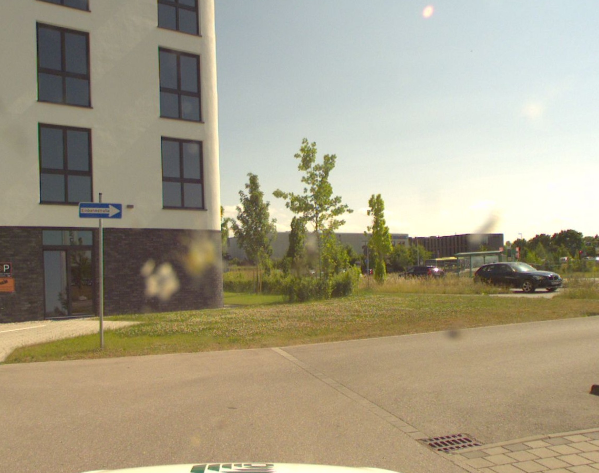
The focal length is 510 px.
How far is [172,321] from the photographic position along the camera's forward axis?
44.0 ft

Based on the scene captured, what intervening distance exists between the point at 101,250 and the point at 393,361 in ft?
36.7

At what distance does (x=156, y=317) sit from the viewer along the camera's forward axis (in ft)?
48.2

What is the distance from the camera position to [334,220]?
23.2 m

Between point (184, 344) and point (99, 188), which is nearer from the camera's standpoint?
point (184, 344)

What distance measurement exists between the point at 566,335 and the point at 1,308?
46.6 ft

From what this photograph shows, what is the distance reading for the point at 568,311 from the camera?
13.8m

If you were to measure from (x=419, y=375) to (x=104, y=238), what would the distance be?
1219cm

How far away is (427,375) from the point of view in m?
7.10

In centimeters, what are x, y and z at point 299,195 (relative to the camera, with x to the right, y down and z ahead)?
(-17, -174, 2235)

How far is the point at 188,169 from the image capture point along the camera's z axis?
734 inches

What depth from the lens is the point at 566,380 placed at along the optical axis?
6700 mm

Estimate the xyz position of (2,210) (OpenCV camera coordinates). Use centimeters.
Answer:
(-894, -81, 1420)

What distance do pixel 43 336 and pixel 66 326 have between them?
211cm

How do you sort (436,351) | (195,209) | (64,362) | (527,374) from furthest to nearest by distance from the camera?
(195,209)
(436,351)
(64,362)
(527,374)

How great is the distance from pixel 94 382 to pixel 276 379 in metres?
2.47

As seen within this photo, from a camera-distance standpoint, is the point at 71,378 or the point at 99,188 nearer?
the point at 71,378

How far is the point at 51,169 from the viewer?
15.3m

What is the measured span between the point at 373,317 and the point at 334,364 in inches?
218

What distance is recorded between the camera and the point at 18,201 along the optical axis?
1450 centimetres

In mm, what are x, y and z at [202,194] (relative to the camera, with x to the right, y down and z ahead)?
(-3682, -1521, 18564)

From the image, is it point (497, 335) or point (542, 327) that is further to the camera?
point (542, 327)

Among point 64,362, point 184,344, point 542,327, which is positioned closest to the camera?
point 64,362
